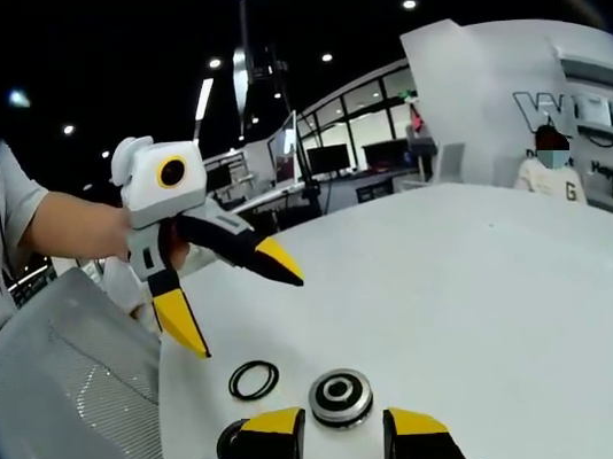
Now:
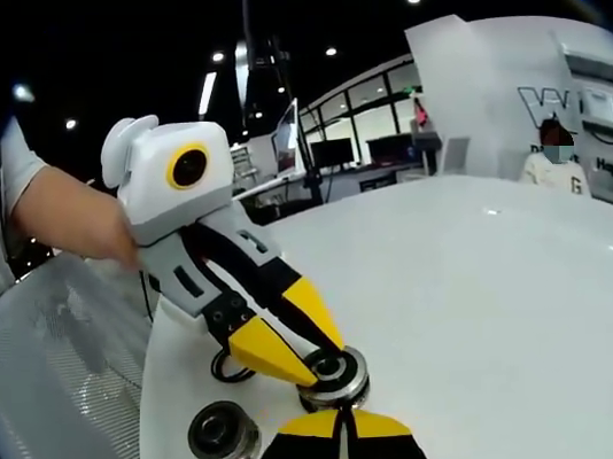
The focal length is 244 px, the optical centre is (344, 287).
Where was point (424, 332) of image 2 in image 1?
[423, 349]
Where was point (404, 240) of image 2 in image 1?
[403, 256]
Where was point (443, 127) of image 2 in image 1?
[439, 133]
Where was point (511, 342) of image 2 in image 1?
[501, 357]
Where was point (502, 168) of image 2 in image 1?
[497, 173]
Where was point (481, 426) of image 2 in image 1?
[473, 431]
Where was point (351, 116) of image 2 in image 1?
[347, 121]
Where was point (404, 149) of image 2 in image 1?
[400, 154]
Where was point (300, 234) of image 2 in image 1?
[302, 248]
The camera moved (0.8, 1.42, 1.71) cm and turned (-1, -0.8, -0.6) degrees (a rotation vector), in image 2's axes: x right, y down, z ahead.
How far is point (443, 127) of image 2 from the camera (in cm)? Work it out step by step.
Match in image 1: (439, 133)
Lens distortion: too large to triangulate
Depth: about 176.2 cm
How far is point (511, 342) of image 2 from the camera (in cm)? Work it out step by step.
Match in image 1: (501, 357)
Lens distortion: too large to triangulate
Depth: about 13.0 cm
